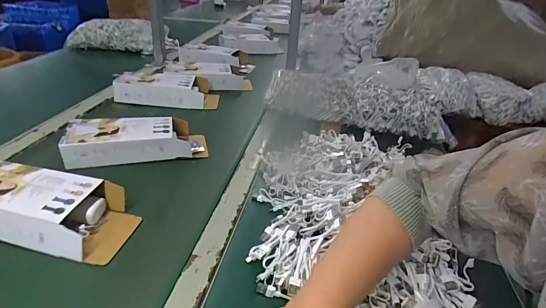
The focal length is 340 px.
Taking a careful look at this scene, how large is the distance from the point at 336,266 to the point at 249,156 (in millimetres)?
416

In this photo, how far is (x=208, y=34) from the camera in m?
1.496

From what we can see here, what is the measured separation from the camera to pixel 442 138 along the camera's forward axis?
2.585ft

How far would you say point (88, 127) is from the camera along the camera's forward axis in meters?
0.624

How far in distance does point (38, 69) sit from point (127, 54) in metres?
0.293

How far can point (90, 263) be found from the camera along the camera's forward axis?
0.440 metres

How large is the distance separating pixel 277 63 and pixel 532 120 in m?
0.890

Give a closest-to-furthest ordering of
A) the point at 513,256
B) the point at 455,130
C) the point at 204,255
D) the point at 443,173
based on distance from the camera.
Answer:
the point at 513,256, the point at 443,173, the point at 204,255, the point at 455,130

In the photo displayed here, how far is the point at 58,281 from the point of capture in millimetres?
411

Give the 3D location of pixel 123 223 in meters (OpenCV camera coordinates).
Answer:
(-0.224, 0.105, 0.506)

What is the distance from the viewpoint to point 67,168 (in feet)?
1.931

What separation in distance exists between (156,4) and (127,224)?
841 millimetres

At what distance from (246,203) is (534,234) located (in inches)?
15.75

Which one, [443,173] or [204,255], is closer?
[443,173]

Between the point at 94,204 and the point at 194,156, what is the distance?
20.6cm

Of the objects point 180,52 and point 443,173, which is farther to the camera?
point 180,52

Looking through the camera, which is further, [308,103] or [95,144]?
[308,103]

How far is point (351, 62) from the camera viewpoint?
1.254m

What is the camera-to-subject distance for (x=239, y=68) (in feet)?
3.527

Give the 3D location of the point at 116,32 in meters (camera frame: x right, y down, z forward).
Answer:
(-0.555, -0.431, 1.198)

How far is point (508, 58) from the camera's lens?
1075 millimetres

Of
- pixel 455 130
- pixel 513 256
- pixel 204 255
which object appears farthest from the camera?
pixel 455 130

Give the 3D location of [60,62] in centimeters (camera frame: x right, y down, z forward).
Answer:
(-74.2, -31.7, 117.8)
